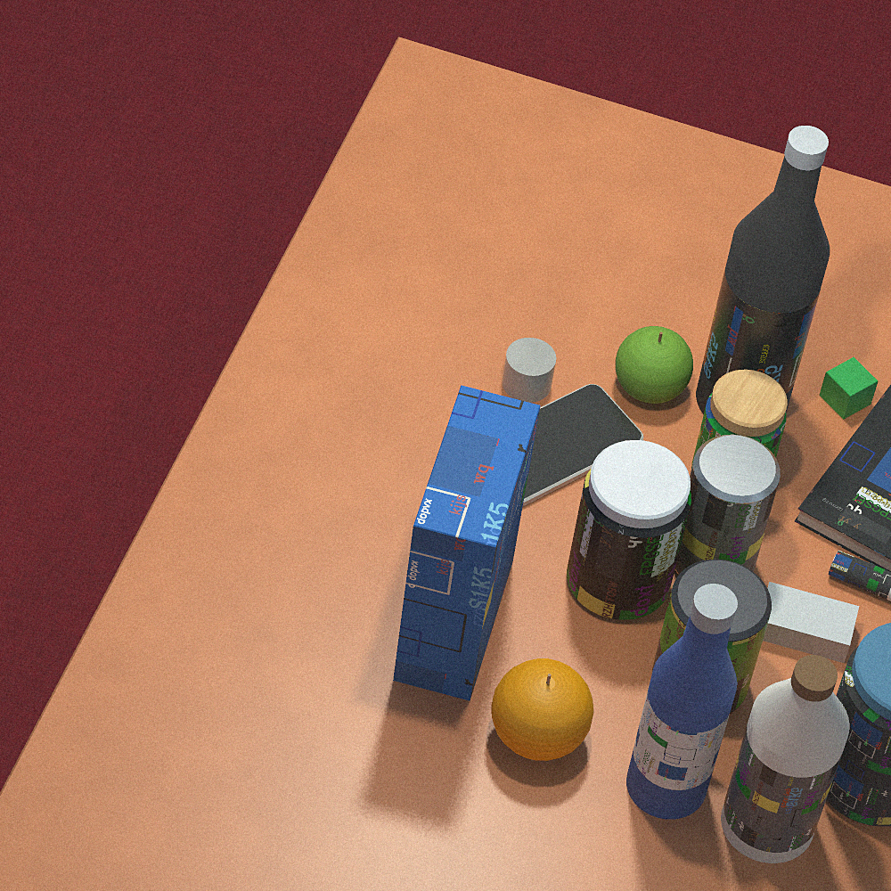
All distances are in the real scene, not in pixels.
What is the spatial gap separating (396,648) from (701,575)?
0.797ft

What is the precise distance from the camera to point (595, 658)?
227.3cm

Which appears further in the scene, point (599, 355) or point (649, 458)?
point (599, 355)

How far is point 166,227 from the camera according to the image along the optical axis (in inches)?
140.70

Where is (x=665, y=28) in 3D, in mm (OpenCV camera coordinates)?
(284, -540, 3869)

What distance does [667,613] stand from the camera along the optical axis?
2198 mm

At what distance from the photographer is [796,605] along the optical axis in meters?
2.292

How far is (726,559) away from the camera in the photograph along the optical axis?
7.494ft

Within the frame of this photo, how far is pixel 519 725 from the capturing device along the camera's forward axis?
2166 mm

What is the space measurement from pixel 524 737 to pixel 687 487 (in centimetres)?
22.3

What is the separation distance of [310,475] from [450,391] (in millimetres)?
146

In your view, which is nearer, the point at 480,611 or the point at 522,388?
the point at 480,611

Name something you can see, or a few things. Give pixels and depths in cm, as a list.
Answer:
- bottle [786,764]: 207.4 cm
- can [729,501]: 222.9 cm

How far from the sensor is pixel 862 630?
231.2cm

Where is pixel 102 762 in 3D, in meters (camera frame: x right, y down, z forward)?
(-0.250, 0.231, 2.177)

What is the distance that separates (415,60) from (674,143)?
24.4 centimetres

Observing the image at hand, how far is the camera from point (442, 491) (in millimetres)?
2116

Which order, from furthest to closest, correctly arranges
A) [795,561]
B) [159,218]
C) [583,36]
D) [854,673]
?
[583,36] → [159,218] → [795,561] → [854,673]
